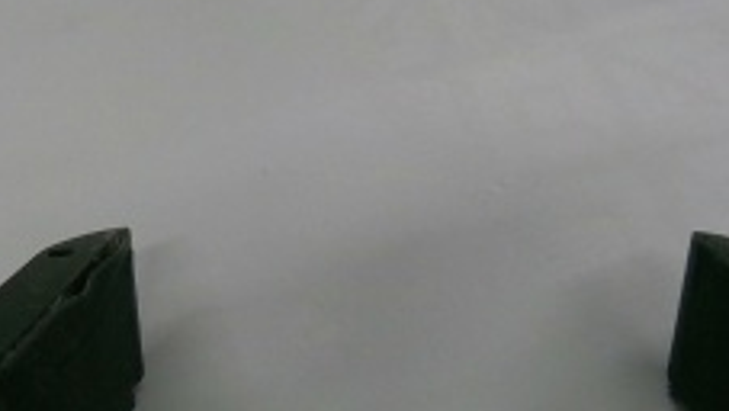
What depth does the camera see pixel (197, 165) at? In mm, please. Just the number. 128
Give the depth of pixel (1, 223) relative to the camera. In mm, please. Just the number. 120
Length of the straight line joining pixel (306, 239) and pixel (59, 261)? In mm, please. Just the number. 48
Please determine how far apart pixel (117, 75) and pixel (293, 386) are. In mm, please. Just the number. 71
